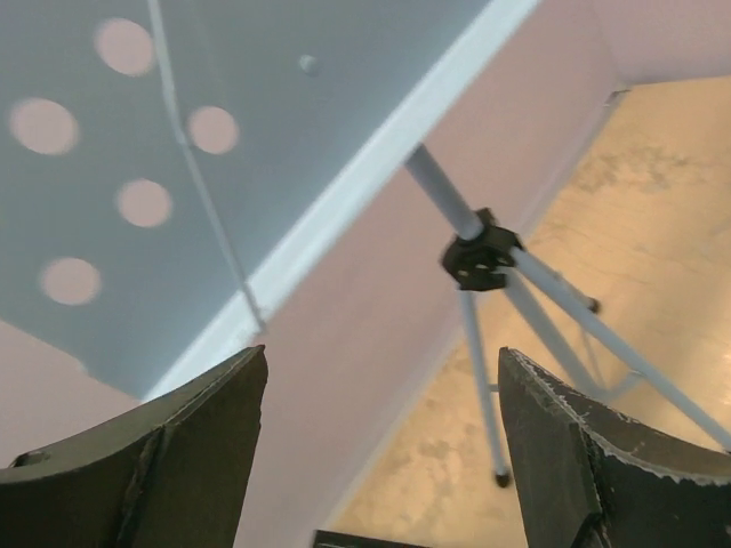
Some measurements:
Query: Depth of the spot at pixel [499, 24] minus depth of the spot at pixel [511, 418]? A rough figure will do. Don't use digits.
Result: Thirteen centimetres
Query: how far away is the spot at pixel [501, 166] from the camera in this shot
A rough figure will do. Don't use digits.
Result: Seventy-five centimetres
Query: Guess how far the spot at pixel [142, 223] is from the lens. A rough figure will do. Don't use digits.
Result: Twenty-two centimetres
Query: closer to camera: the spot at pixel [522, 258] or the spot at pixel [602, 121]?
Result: The spot at pixel [522, 258]
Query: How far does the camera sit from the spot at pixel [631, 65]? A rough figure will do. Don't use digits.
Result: Eighty-three centimetres
